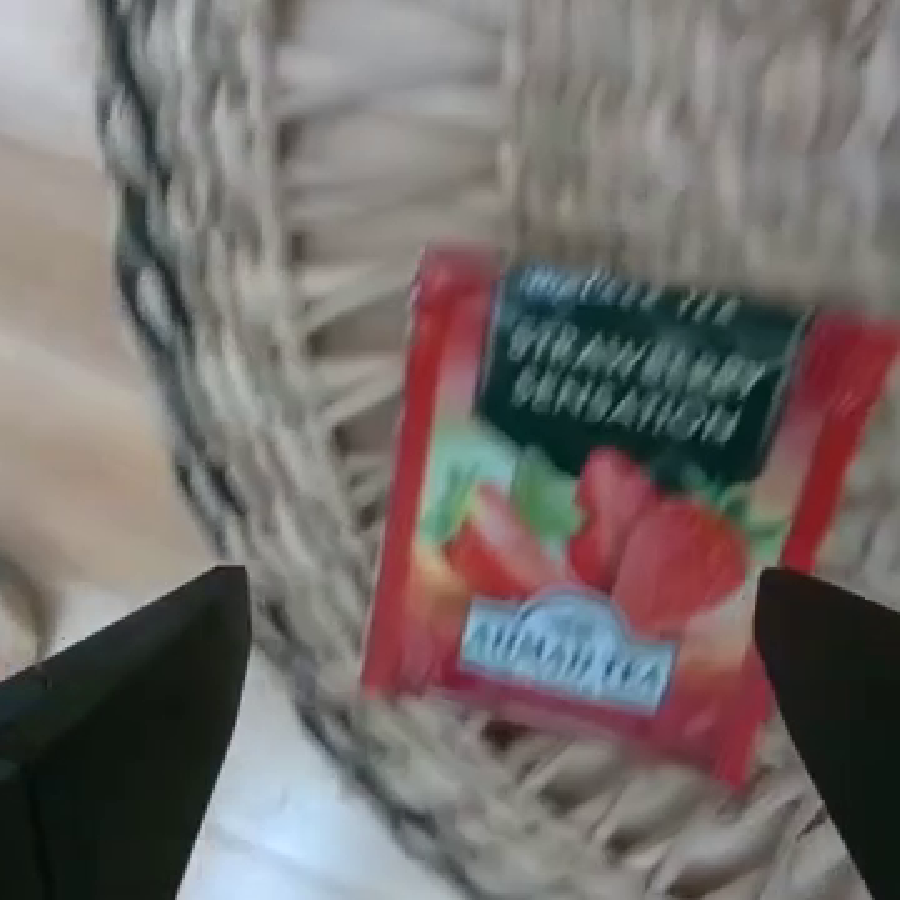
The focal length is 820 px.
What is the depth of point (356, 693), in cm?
14.8
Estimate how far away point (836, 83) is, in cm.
10.3
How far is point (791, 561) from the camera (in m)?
0.119
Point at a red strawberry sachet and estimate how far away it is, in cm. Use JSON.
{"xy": [633, 413], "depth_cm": 11.6}
